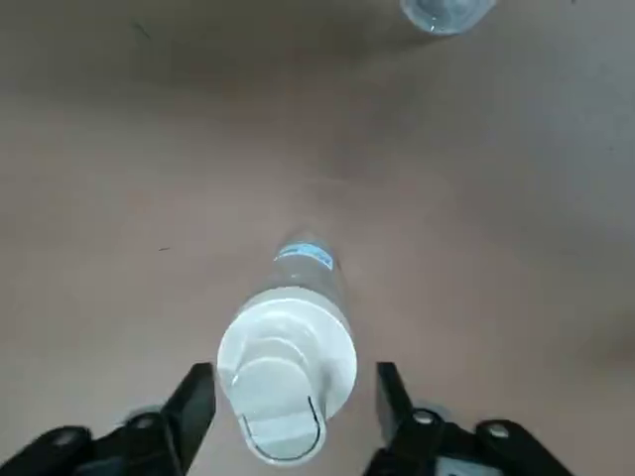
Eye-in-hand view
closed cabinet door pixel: not found
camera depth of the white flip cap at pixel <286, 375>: 12.7 cm
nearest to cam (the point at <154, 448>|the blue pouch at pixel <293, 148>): no blue pouch visible
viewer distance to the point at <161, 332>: 39.2 cm
